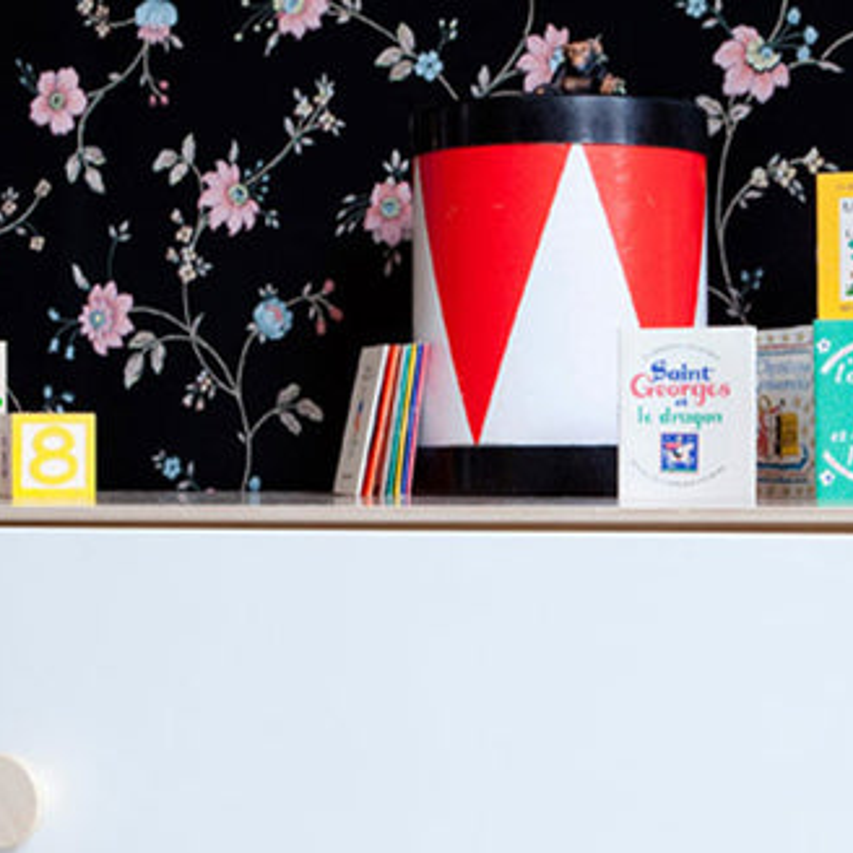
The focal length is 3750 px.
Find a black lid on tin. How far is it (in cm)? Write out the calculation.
Pixel: (563, 123)
Edge pixels: (414, 123), (703, 120)
Apparent size = sqrt((703 - 414)^2 + (123 - 120)^2) = 289 px
True size ≈ 12.8 cm
Distance from the camera = focal length * true size / apparent size = 3750 * 12.8 / 289 = 166.1 cm
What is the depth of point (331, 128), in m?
1.89
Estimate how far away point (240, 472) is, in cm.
194.2
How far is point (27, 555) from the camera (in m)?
1.51
